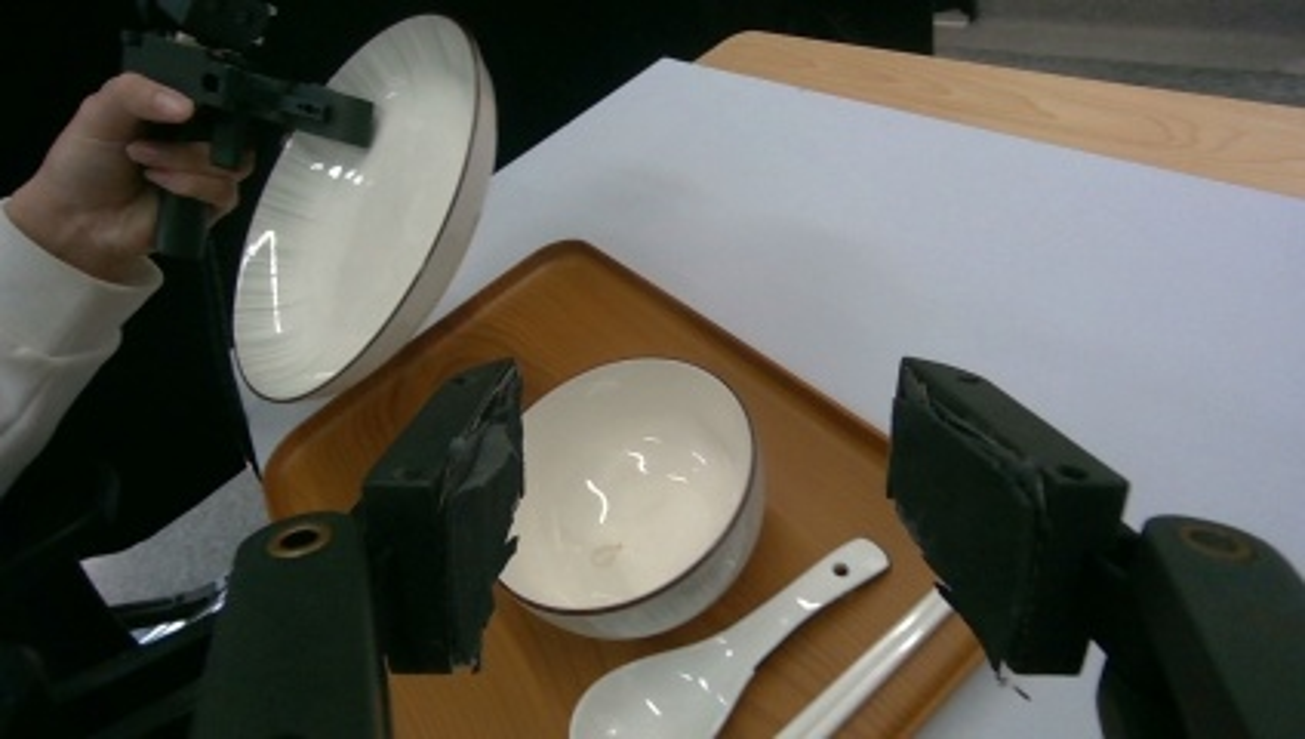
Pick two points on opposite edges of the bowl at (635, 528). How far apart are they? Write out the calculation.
Real span ~ 11.3 cm
Edges: (620, 640), (657, 359)
Span in pixels = sqrt((657 - 620)**2 + (640 - 359)**2) = 283 px
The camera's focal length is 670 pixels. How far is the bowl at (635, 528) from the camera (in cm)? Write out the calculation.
Distance from the camera = focal length * real span / span in pixels = 670 * 11.3 / 283 = 26.8 cm
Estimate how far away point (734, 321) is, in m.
0.39
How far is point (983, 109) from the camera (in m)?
0.47
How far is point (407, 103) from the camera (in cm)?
32.1
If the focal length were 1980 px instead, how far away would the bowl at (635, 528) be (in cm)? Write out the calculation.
Distance from the camera = focal length * real span / span in pixels = 1980 * 11.3 / 283 = 79.1 cm
